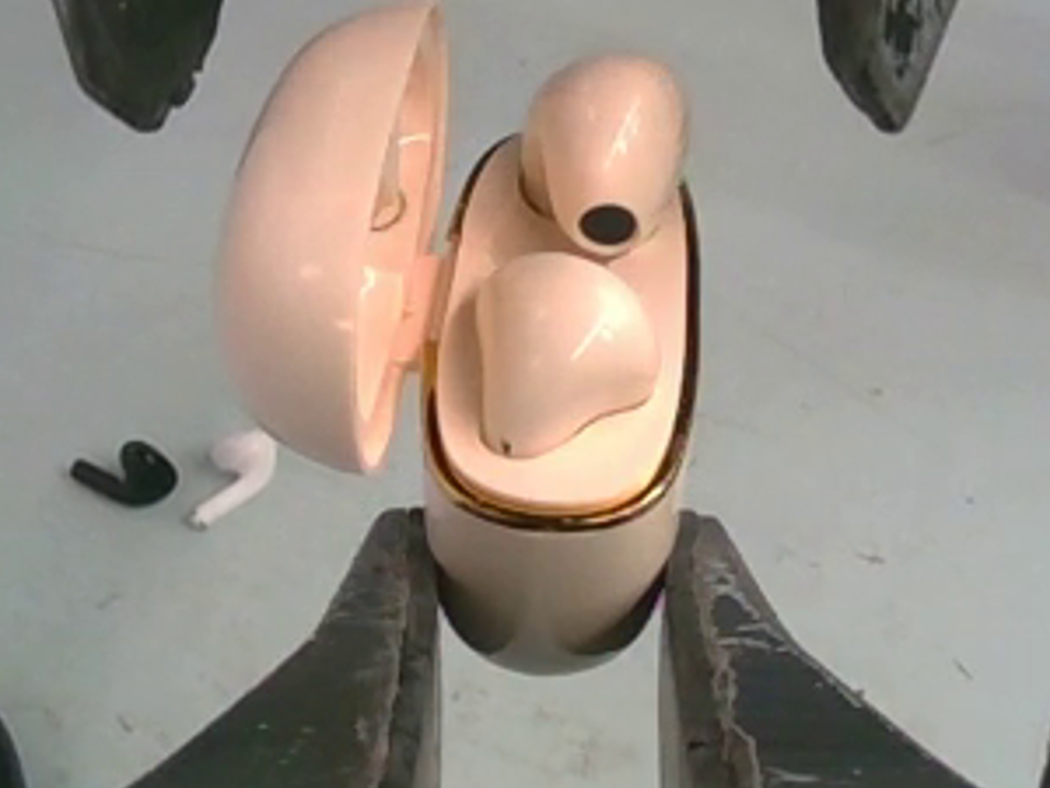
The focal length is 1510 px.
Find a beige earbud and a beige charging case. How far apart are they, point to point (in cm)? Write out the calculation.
Beige earbud: pixel (558, 320), depth ~ 11.7 cm
Beige charging case: pixel (351, 302), depth ~ 11.0 cm
Difference across the image ~ 1.5 cm
Depth difference = 11.7 - 11.0 = 0.7 cm
Straight-line distance = sqrt(difference across the image**2 + depth difference**2) = sqrt(1.5**2 + 0.7**2) = 1.7 cm
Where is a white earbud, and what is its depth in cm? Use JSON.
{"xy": [218, 506], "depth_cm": 41.7}
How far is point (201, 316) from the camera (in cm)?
46.5
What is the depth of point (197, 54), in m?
0.18
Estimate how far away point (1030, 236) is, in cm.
50.0
